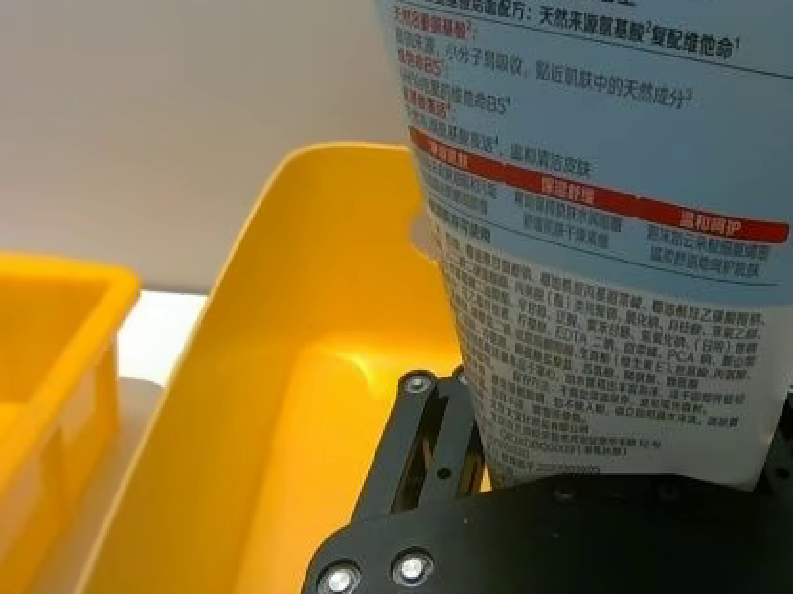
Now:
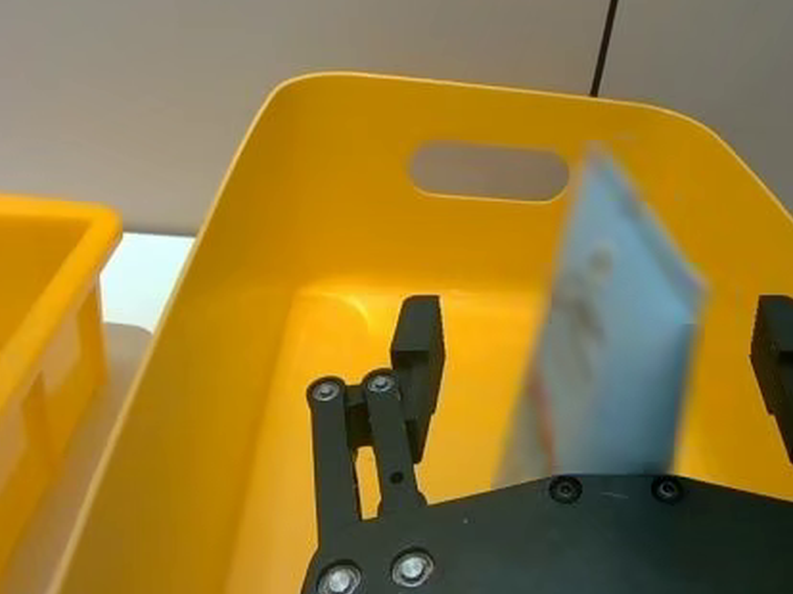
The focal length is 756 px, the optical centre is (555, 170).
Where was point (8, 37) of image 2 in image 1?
[45, 109]
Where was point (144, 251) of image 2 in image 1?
[159, 309]
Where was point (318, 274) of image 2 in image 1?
[322, 333]
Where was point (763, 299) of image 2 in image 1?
moved
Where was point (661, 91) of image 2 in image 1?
hidden
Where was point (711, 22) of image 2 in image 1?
hidden
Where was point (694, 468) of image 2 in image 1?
hidden
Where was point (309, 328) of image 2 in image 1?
[312, 385]
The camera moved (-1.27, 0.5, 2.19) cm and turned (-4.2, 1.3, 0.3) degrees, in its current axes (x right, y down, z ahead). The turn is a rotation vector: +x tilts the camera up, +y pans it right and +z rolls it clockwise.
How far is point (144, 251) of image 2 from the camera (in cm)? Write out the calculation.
In image 1: (159, 309)
Lens distortion: small
Without the rotation = (159, 309) rotated by (4.2, -1.3, -0.3) degrees = (142, 256)
Parallax in y = 256 - 251 = 5 px, too small to triangulate
Estimated depth: about 39.3 cm
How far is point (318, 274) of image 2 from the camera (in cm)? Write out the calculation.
In image 1: (322, 333)
Lens distortion: small
Without the rotation = (322, 333) rotated by (4.2, -1.3, -0.3) degrees = (307, 278)
Parallax in x = 307 - 318 = -11 px
Pixels from centre = 307 - 555 = -248 px
Depth = (focal length * move right - pixels from centre * move ahead) / parallax = (756 * (-1.27) - (-248) * 2.19) / (-11) = (-960.12 - (-543.12)) / (-11) = -417 / (-11) = 37.9 cm
